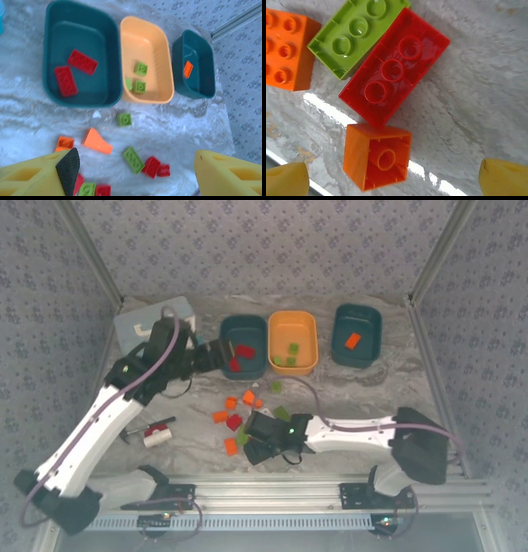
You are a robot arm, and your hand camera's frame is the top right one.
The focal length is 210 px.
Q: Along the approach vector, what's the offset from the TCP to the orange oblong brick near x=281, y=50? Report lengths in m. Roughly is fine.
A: 0.06 m ahead.
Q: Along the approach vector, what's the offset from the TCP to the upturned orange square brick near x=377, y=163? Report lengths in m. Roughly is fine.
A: 0.02 m ahead.
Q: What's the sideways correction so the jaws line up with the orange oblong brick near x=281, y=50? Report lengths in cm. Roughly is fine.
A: Just about 7 cm left.
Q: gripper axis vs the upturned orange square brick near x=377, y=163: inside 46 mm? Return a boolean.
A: True
